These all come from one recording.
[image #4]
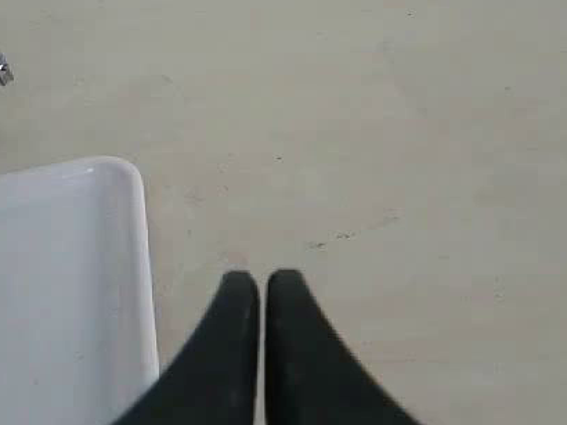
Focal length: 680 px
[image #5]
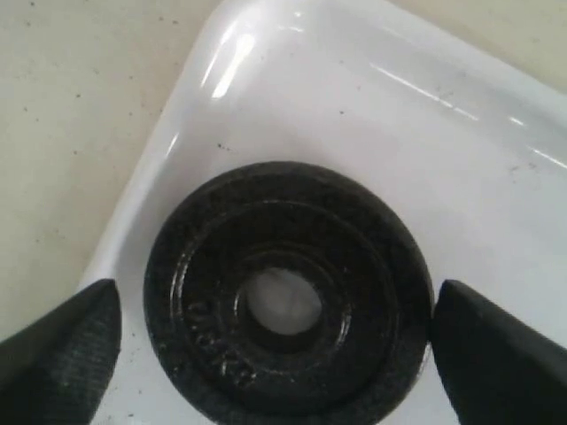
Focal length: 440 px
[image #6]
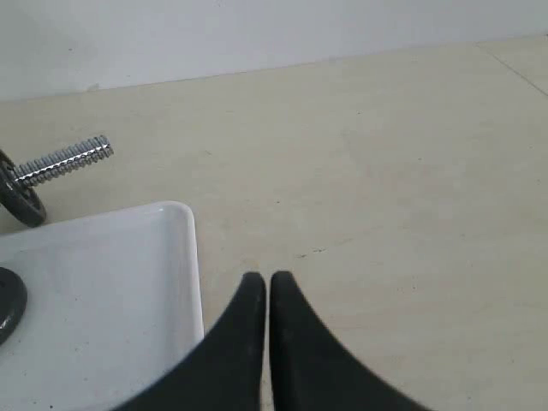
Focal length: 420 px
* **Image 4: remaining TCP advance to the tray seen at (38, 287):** 195 mm
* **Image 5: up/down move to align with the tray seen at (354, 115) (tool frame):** 48 mm up
